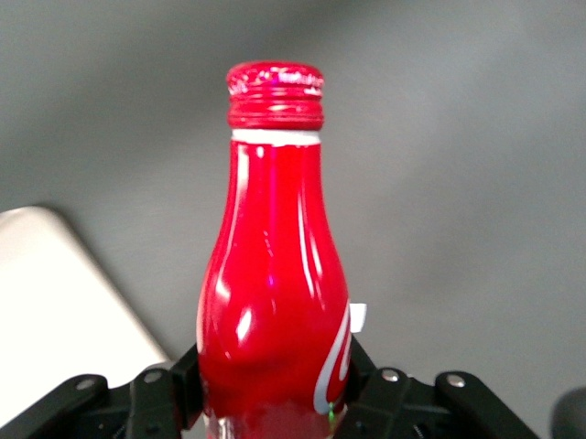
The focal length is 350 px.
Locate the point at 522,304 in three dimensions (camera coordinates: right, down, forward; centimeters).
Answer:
(21.2, 7.9, 32.9)

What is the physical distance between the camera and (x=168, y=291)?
0.344m

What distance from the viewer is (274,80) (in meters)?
0.087

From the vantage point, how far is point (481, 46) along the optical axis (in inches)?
11.79

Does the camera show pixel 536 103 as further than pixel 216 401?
Yes

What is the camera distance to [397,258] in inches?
13.01

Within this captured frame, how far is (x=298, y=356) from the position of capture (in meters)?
0.094

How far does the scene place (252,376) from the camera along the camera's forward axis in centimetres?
9.6

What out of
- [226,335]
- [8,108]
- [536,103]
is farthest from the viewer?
[8,108]

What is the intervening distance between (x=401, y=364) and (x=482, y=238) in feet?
0.471

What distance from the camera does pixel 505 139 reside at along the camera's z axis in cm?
30.9

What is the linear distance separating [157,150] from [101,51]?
101 millimetres

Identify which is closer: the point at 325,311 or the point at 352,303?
the point at 325,311

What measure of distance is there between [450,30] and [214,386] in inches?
12.87

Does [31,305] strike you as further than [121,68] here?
Yes

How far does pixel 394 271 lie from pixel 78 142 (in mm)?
321

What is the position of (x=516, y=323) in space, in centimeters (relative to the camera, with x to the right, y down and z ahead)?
(20.9, 9.8, 33.2)

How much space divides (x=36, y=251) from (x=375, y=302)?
1.092 ft

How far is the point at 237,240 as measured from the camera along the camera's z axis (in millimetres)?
94

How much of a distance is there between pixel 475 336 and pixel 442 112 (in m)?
0.213

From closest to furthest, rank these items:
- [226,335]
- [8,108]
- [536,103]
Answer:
1. [226,335]
2. [536,103]
3. [8,108]

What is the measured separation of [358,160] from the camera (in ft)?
1.043

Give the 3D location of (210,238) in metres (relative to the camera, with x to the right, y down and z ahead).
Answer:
(-0.083, 0.017, 0.335)
